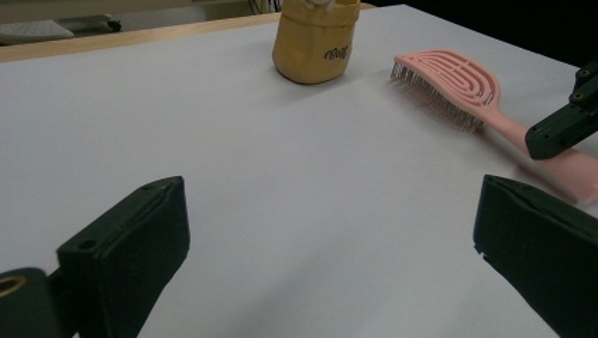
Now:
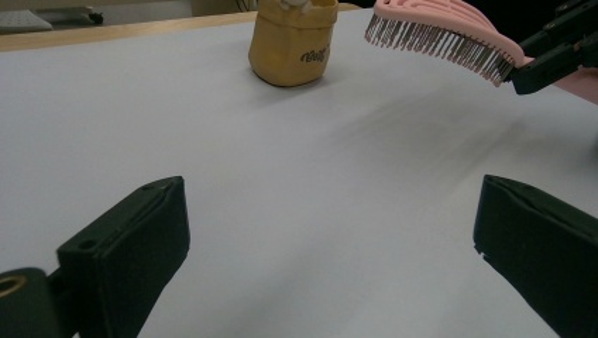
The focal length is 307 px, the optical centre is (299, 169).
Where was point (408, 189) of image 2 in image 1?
[435, 181]
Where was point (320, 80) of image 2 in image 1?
[342, 77]
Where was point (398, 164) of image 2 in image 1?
[424, 157]
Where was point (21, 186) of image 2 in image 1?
[70, 180]
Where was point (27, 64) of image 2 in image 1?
[65, 67]
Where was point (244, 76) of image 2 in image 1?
[267, 75]
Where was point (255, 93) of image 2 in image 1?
[280, 91]
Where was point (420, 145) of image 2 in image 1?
[445, 139]
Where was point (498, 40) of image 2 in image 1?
moved
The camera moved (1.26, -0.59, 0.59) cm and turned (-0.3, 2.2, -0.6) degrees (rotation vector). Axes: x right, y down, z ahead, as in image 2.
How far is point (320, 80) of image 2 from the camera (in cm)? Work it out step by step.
Match in image 1: (342, 77)
Lens distortion: small
Without the rotation = (342, 77) rotated by (0.3, -2.2, 0.6) degrees = (331, 76)
Parallax in x = 331 - 320 = 11 px
Pixels from centre = 331 - 299 = 32 px
Depth = (focal length * move right - pixels from centre * move ahead) / parallax = (307 * 1.26 - 32 * 0.59) / 11 = (386.82 - 18.88) / 11 = 367.94 / 11 = 33.4 cm
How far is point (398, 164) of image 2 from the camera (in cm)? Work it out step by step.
Match in image 1: (424, 157)
Lens distortion: small
Without the rotation = (424, 157) rotated by (0.3, -2.2, 0.6) degrees = (411, 157)
Parallax in x = 411 - 398 = 13 px
Pixels from centre = 411 - 299 = 112 px
Depth = (focal length * move right - pixels from centre * move ahead) / parallax = (307 * 1.26 - 112 * 0.59) / 13 = (386.82 - 66.08) / 13 = 320.74 / 13 = 24.7 cm
